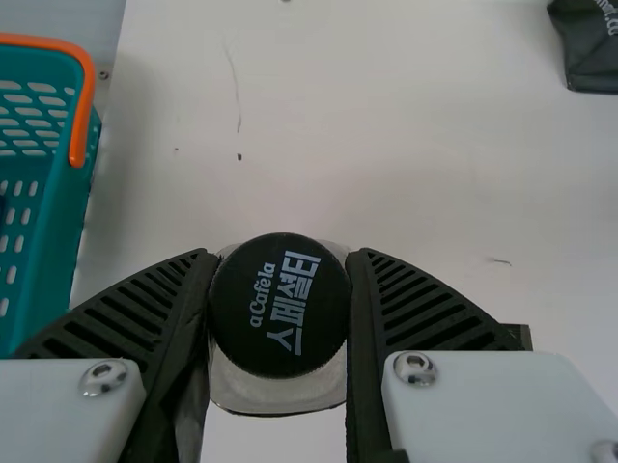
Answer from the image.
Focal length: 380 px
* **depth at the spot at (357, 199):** 35 centimeters.
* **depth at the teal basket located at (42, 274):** 25 centimeters.
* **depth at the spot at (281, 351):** 10 centimeters.
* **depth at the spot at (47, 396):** 6 centimeters.
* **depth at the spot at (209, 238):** 33 centimeters.
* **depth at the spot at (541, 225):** 36 centimeters.
